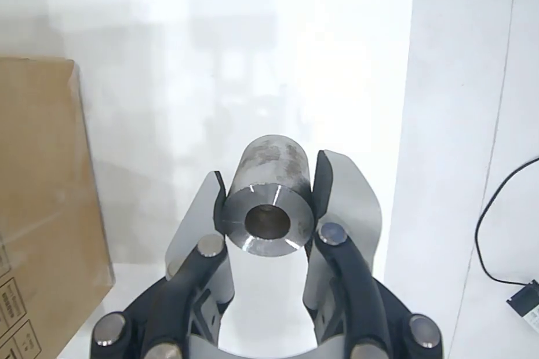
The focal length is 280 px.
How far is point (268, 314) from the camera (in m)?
0.317
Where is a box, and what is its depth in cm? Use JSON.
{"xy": [13, 257], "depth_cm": 18.9}
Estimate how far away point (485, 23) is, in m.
0.732
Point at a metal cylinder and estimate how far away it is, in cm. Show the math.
Position in the image: (268, 213)
Edges: (225, 200), (310, 192)
Size in pixels = √((310 - 225)² + (200 - 192)²) = 85 px
Physical size ≈ 3.3 cm
Depth = focal length · physical size / size in pixels = 280 · 3.3 / 85 = 10.9 cm
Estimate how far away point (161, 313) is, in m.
0.071
